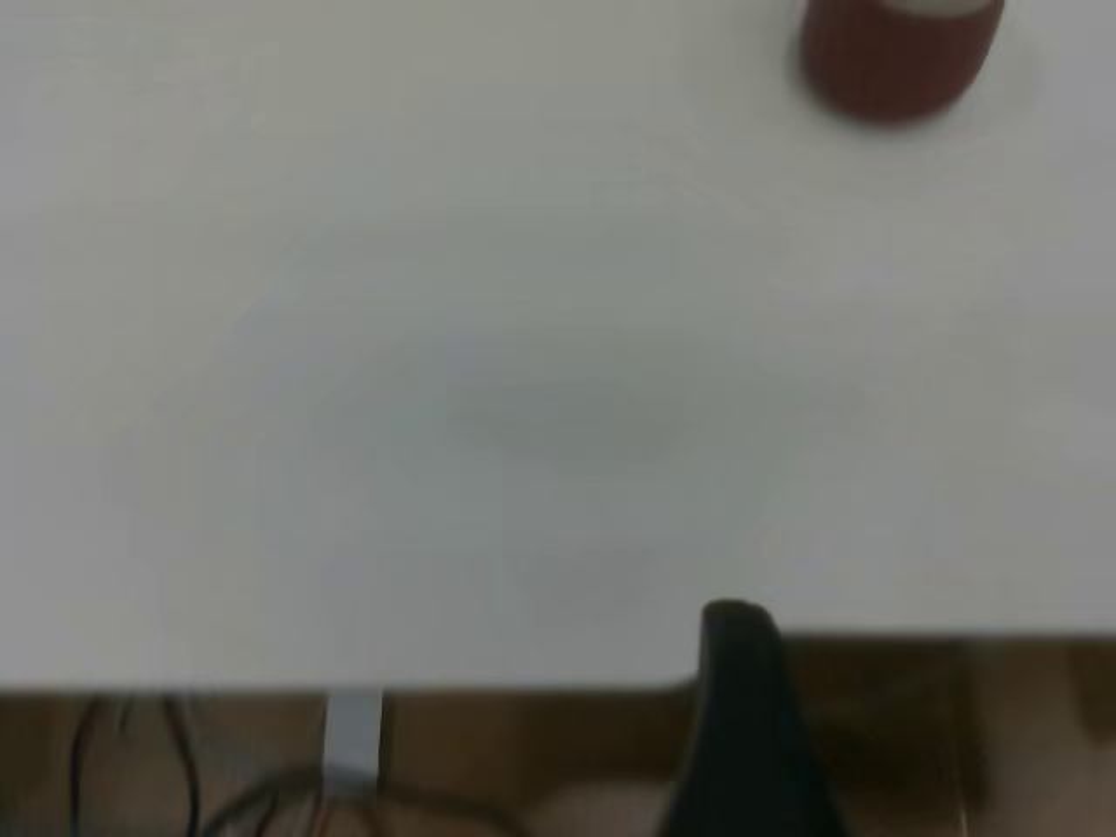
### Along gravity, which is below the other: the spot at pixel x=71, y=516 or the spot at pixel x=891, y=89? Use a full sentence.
The one that's lower is the spot at pixel x=71, y=516.

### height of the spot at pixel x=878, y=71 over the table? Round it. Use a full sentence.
Relative to the table, the height of the spot at pixel x=878, y=71 is 0.04m.

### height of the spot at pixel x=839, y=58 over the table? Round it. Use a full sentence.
The spot at pixel x=839, y=58 is 0.04m above the table.

